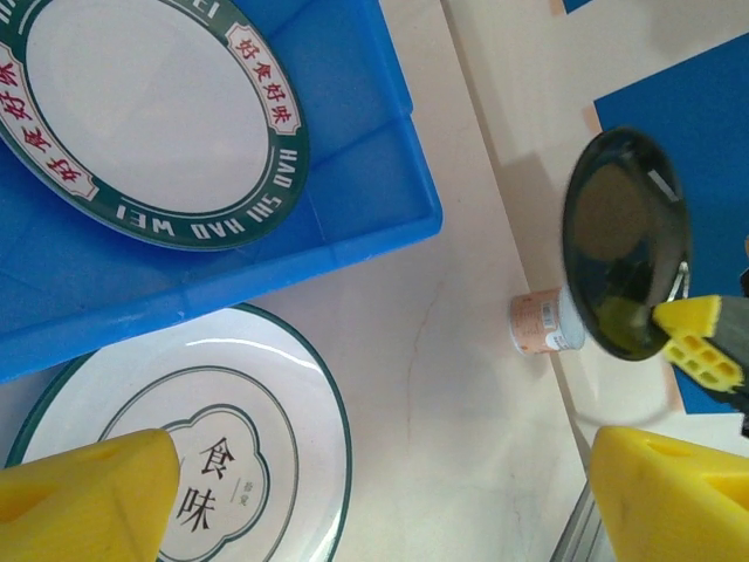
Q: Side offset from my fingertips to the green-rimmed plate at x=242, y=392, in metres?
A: 0.078 metres left.
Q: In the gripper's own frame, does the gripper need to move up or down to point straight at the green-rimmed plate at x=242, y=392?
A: Down.
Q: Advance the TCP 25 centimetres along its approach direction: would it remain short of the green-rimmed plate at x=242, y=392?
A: no
